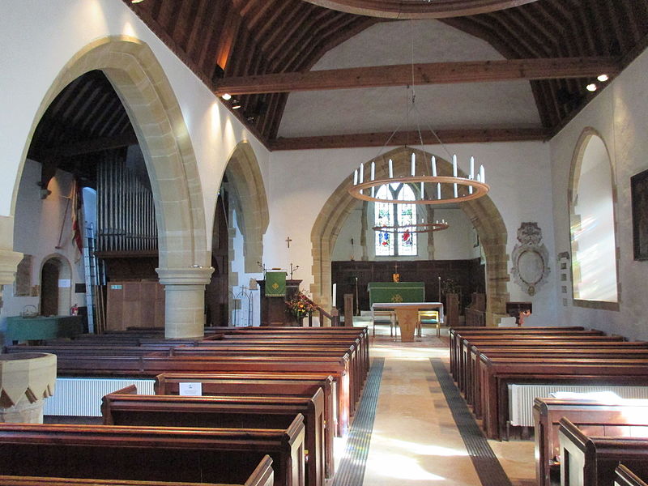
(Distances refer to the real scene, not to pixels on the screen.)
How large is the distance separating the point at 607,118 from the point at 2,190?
7.48 metres

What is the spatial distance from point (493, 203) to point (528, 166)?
999mm

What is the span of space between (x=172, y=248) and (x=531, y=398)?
481 cm

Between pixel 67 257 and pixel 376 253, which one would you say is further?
pixel 376 253

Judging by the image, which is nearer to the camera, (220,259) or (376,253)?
(220,259)

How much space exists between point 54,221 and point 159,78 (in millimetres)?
5536

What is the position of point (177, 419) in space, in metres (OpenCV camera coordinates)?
(-0.78, 0.95, 2.92)

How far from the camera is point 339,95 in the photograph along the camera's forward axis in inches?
436

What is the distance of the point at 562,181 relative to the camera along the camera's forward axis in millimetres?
9945

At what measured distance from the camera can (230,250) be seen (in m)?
11.7

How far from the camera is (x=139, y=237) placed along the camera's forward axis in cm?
1054

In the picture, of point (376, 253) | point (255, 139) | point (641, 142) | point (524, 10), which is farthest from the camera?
point (376, 253)

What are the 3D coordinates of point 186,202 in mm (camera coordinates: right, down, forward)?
(-1795, -535, 7145)

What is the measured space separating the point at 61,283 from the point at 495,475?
952 centimetres

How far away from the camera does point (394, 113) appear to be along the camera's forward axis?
11.1 m

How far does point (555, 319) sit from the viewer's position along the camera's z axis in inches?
405

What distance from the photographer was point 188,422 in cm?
293

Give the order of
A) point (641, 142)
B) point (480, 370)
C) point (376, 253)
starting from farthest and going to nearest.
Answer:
point (376, 253)
point (641, 142)
point (480, 370)

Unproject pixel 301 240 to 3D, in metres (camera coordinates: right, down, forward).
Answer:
(-0.46, -0.06, 11.34)

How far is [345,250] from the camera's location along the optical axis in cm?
1914

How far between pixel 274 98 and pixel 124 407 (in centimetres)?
823

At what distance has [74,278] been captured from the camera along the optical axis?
1084 centimetres

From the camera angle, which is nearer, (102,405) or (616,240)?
(102,405)
